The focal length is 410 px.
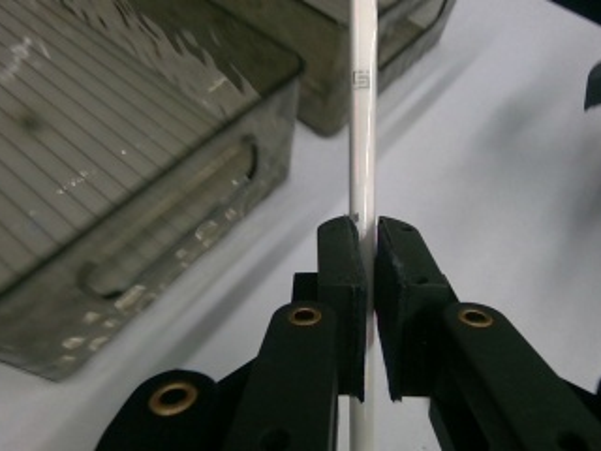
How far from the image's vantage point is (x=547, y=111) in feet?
0.930

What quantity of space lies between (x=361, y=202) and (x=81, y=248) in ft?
0.284

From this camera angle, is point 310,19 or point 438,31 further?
point 438,31

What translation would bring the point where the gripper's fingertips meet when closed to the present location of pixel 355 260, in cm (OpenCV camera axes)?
(-0.6, 0.0, -3.0)

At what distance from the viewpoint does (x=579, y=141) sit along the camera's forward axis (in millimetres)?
272

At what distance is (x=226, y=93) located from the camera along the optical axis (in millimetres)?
227

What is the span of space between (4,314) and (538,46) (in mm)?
383

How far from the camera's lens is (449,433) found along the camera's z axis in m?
0.065

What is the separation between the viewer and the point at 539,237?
0.759ft

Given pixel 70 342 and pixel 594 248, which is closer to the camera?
pixel 70 342

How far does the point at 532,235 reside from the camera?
0.759 ft

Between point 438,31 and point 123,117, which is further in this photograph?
point 438,31

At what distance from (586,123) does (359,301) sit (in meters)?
0.300

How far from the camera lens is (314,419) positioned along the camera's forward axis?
0.163 ft

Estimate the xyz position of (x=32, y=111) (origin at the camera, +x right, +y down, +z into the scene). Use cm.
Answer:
(-15.2, -6.5, 24.2)

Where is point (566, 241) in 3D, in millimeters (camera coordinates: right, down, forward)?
(159, 10, 231)

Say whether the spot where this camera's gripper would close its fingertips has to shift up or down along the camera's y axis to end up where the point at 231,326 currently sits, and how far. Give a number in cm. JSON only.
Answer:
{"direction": "down", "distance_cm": 3.9}

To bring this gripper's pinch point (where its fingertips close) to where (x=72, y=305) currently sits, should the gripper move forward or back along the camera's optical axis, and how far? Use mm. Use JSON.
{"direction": "forward", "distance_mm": 31}

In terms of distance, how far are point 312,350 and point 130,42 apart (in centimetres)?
26.6

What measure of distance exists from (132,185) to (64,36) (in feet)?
0.423

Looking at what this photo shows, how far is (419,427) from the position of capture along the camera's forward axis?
177 mm

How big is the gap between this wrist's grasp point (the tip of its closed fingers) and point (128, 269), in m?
0.094

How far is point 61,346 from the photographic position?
0.510ft

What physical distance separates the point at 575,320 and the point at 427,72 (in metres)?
0.192

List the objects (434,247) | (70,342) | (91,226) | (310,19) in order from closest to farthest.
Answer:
(91,226) < (70,342) < (310,19) < (434,247)

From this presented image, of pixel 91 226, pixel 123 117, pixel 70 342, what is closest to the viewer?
pixel 91 226

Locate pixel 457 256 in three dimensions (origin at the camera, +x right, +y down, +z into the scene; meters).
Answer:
(0.087, 0.017, 0.221)
